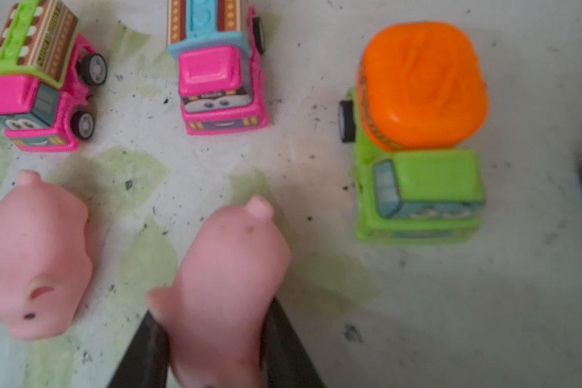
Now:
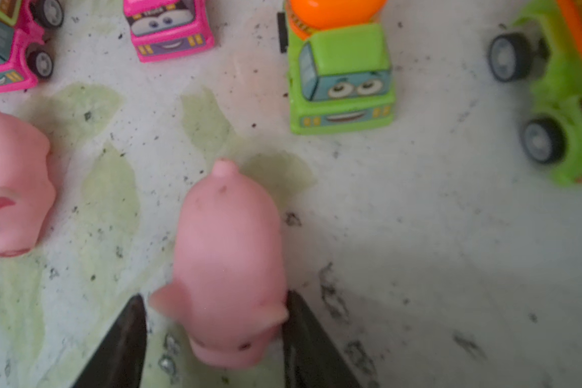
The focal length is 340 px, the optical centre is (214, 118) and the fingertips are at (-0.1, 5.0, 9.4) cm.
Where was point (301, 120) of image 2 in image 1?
[371, 232]
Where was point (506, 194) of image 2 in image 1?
out of view
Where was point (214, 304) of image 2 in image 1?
out of view
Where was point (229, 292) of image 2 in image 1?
out of view
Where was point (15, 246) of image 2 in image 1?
[50, 330]
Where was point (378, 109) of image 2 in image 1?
[460, 231]
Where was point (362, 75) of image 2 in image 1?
[451, 204]
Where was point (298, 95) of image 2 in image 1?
[371, 208]
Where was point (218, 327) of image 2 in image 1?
out of view
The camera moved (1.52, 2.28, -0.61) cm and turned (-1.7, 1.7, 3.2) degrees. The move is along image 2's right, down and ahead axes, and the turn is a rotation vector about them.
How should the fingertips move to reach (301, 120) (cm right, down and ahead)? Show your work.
In image 1: (371, 232)
Lens distortion: small
With the camera's turn undone = (371, 232) rotated by (1.7, -1.7, -3.2) degrees = (363, 211)
Disparity in y = 211 − 120 = 91 px
Pixels from centre = 211 − 118 = 93 px
Depth = (focal length × move down − pixels from centre × move ahead) ÷ disparity = (340 × 2.28 − 93 × (-0.61)) ÷ 91 = (775.2 − (-56.73)) ÷ 91 = 831.93 ÷ 91 = 9.1 cm
Right of the camera = (x − centre x) × depth ÷ focal length = (301 − 214) × 9.1 ÷ 340 = 2.3 cm
Down from the camera = (y − centre y) × depth ÷ focal length = (120 − 118) × 9.1 ÷ 340 = 0.1 cm
Offset = (right, down, depth) − fingertips = (2.3, 0.1, 9.1) − (-0.1, 5.0, 9.4) = (2.4, -4.9, -0.3) cm
Between the fingers? no
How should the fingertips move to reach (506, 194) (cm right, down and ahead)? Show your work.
In image 1: out of view, so can't triangulate
Estimated depth ≈ 9.2 cm
Right of the camera ≈ 8.0 cm
Down from the camera ≈ 1.9 cm
Offset = (right, down, depth) − fingertips = (8.0, 1.9, 9.2) − (-0.1, 5.0, 9.4) = (8.1, -3.1, -0.2) cm
Between the fingers? no
